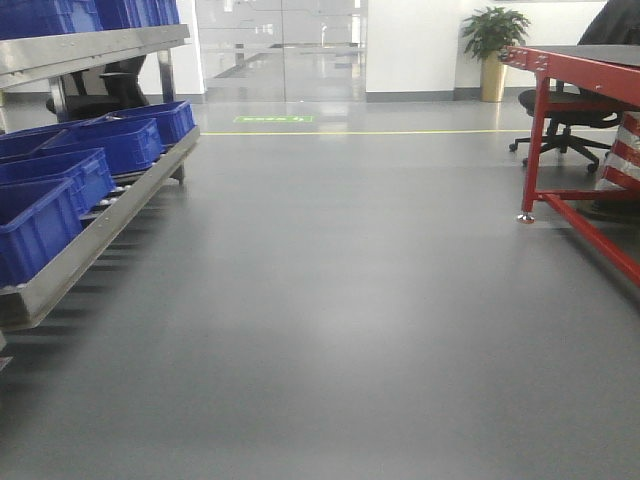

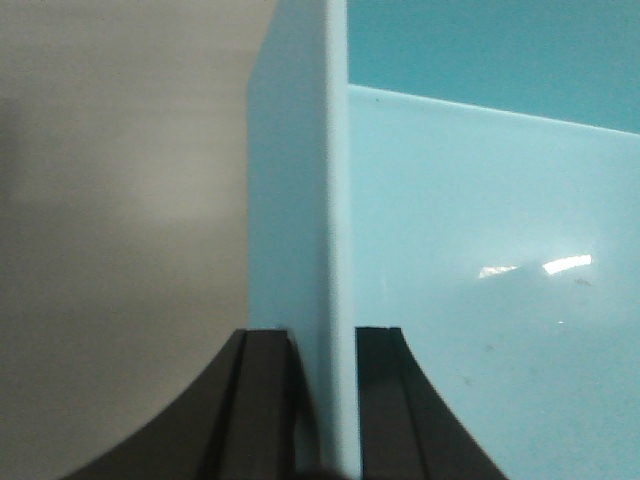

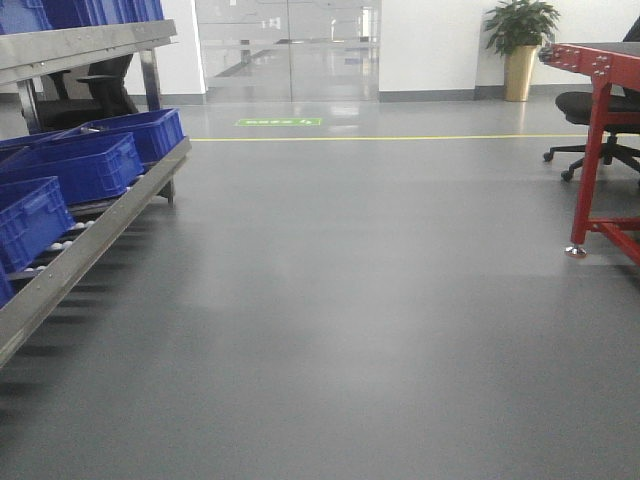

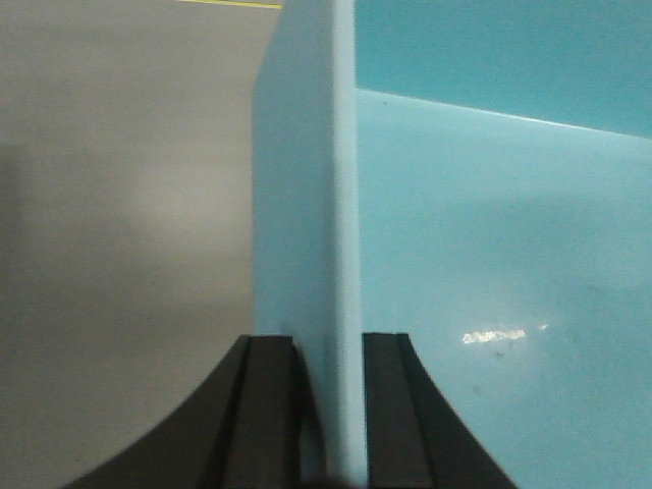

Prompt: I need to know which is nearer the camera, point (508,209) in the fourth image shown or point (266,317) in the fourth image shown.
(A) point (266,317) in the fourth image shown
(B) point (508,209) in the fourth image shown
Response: (A) point (266,317) in the fourth image shown

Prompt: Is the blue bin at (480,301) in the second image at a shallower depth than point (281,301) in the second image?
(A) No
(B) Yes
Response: (A) No

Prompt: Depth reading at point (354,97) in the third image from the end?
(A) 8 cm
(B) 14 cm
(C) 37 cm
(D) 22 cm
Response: (D) 22 cm

